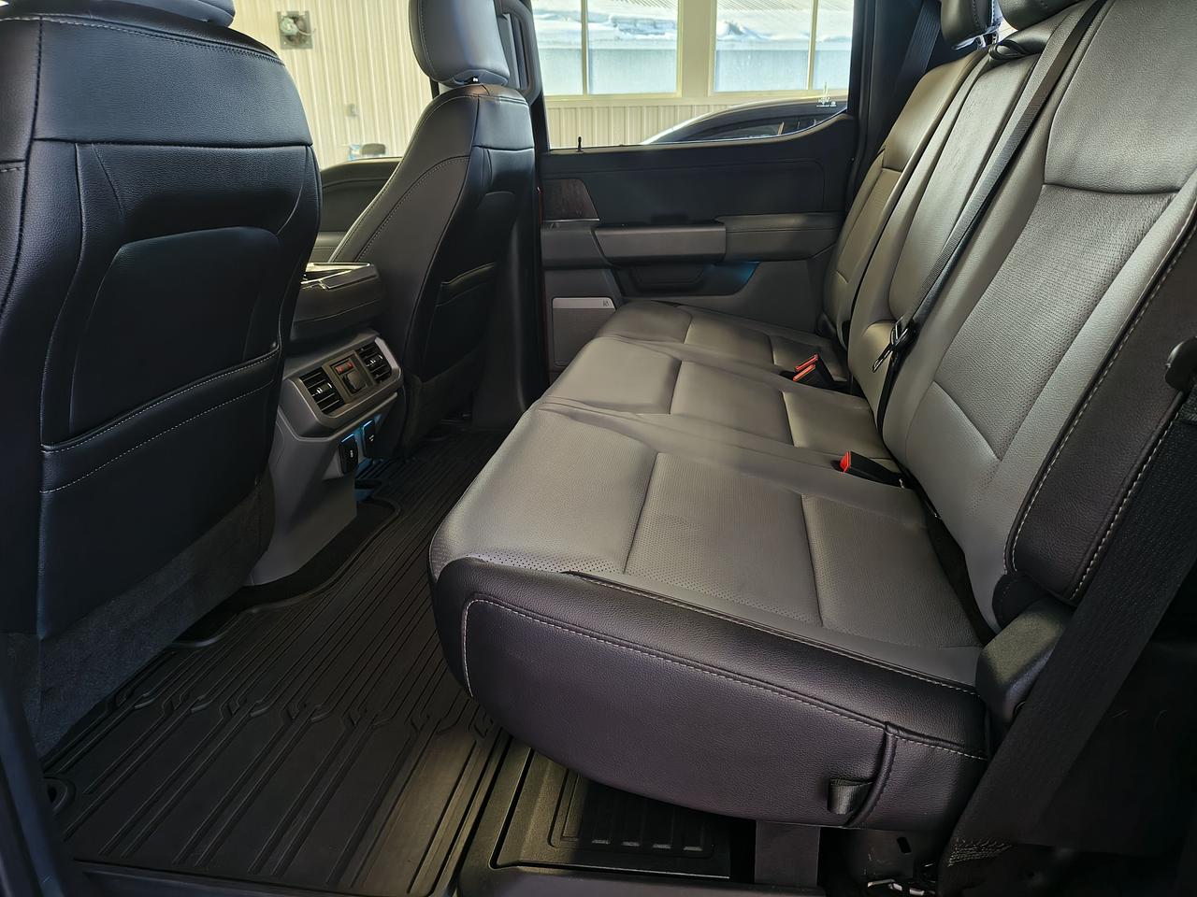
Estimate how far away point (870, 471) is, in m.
1.210
